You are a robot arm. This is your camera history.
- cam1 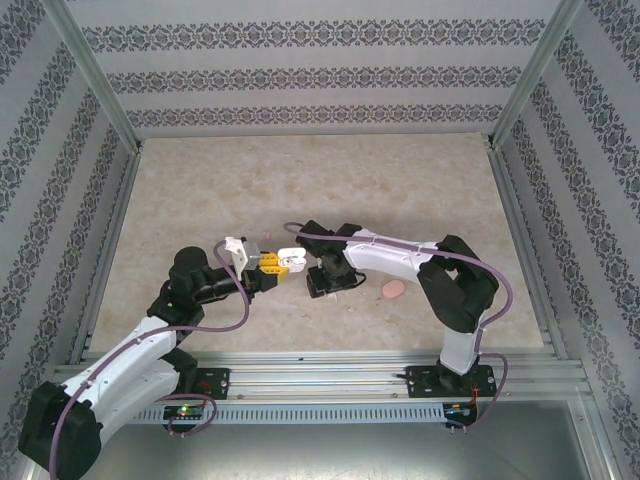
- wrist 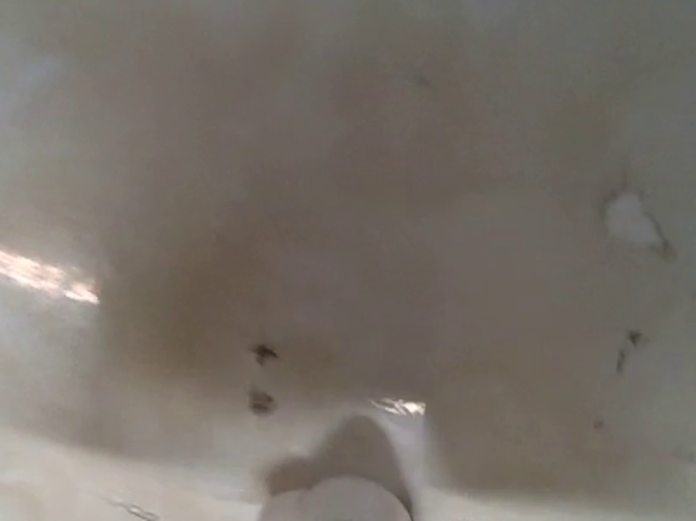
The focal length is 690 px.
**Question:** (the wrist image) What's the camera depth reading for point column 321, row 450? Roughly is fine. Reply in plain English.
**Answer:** Roughly 10 cm.

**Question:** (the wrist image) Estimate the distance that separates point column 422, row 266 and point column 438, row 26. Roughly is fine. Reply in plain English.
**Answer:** I'd say 3 cm.

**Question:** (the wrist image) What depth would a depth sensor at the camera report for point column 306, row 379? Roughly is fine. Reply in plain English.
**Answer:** Somewhere near 10 cm.

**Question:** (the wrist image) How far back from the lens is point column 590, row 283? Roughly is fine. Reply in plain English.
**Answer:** It's about 9 cm away.

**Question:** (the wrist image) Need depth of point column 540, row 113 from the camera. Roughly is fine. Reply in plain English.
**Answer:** Its depth is about 9 cm.

